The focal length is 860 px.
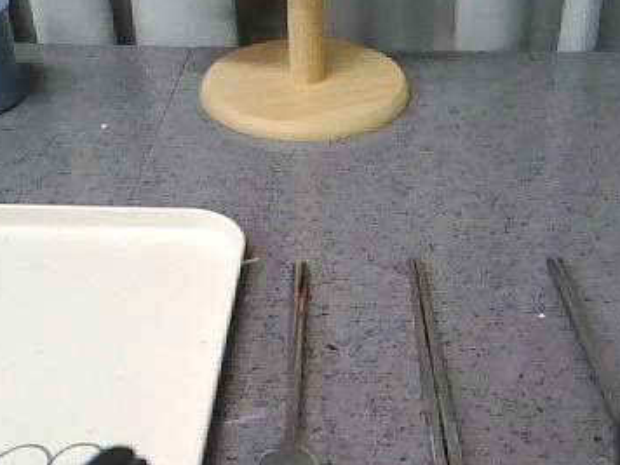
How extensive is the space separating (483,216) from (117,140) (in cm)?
24.4

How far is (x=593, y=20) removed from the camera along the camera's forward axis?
0.681 meters

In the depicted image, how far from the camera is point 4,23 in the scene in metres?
0.596

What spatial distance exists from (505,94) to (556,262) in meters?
0.208

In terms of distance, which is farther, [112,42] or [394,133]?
[112,42]

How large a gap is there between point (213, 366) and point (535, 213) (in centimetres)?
21.8

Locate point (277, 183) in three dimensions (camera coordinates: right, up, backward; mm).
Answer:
(-19, 30, -526)

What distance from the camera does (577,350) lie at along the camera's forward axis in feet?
1.301

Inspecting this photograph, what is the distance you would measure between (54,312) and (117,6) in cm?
36.2

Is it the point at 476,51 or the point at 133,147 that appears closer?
the point at 133,147

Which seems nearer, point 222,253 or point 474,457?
point 474,457

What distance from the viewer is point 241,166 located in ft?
1.780

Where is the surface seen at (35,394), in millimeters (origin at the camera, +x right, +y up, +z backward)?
(-118, -70, -381)

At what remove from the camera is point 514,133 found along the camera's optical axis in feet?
1.884

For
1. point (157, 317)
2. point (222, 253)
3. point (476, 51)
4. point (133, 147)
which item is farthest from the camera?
point (476, 51)

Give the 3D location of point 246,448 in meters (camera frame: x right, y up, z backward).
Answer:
(-0.026, -0.089, -0.354)

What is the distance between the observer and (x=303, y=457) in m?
0.344

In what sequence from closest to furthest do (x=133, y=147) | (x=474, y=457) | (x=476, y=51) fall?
(x=474, y=457)
(x=133, y=147)
(x=476, y=51)

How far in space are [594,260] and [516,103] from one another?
0.191 meters

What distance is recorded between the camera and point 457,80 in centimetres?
64.3

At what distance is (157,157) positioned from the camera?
0.554 m

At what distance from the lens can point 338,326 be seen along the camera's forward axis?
0.415 meters

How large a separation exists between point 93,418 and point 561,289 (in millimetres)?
233
